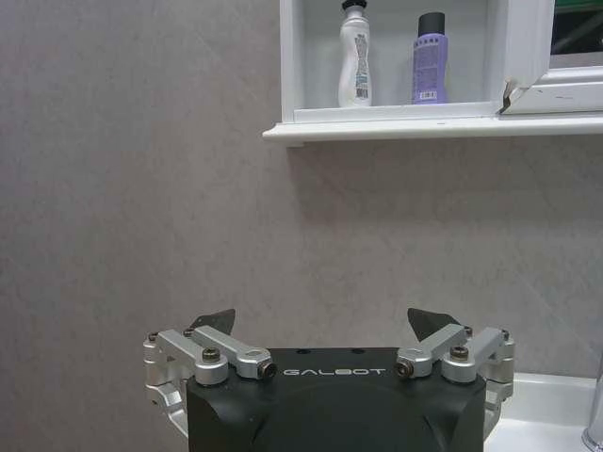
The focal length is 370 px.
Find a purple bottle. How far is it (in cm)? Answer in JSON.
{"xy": [431, 58], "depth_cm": 47.0}
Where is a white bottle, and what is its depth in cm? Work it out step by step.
Position in the image: (355, 56)
Edges: (342, 53), (368, 53)
Apparent size = 368 - 342 = 26 px
Physical size ~ 3.5 cm
Depth = focal length * physical size / apparent size = 370 * 3.5 / 26 = 49.8 cm
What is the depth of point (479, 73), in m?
0.54
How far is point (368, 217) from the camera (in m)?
0.59
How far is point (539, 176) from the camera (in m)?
0.53
